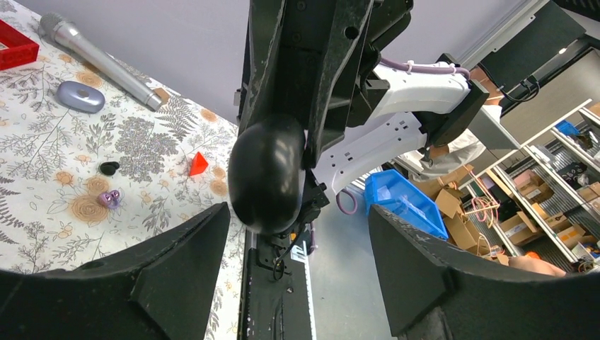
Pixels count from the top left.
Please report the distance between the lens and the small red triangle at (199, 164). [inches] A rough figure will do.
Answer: 22in.
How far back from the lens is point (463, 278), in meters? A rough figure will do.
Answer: 0.06m.
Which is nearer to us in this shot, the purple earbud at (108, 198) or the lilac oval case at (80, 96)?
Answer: The purple earbud.
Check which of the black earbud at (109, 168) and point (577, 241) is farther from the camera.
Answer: Point (577, 241).
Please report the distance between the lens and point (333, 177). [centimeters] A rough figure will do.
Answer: 51cm.
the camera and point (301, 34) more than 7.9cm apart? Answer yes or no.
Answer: Yes.
